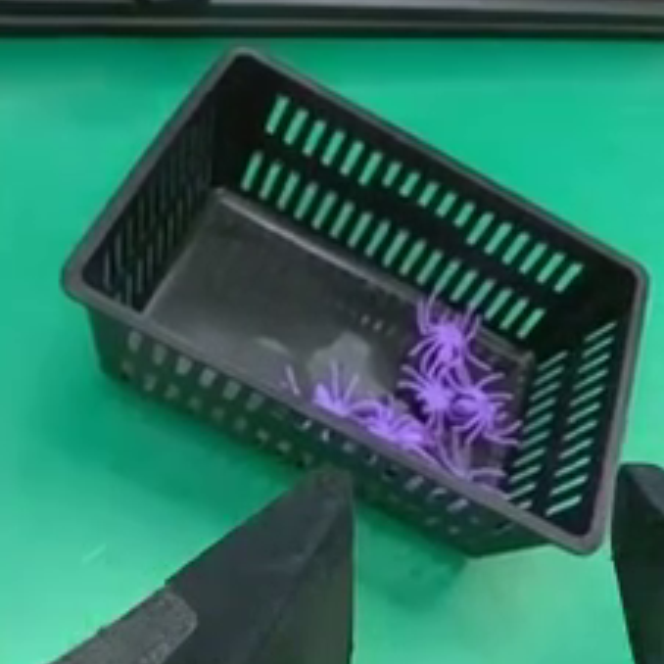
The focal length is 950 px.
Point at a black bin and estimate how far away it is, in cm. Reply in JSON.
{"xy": [362, 295], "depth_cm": 32.6}
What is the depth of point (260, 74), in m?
0.29
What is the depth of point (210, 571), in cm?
7.9
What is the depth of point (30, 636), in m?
0.23
